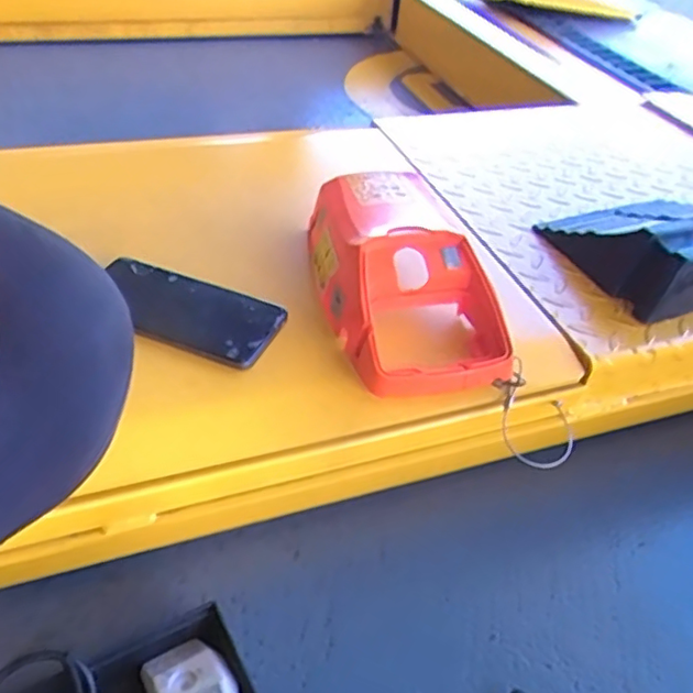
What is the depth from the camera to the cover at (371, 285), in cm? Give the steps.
Edge pixels: (365, 172), (440, 392)
Real span across the view ≈ 19.5 cm
Apparent span = √((440 − 365)² + (392 − 172)²) = 232 px
Focal length ≈ 650 px
Depth = focal length × real span / apparent span = 650 × 19.5 / 232 = 54.6 cm
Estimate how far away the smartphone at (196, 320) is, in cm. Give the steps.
Edge pixels: (105, 268), (281, 327)
Real span across the view ≈ 15.0 cm
Apparent span = √((281 − 105)² + (327 − 268)²) = 186 px
Depth = focal length × real span / apparent span = 650 × 15.0 / 186 = 52.4 cm
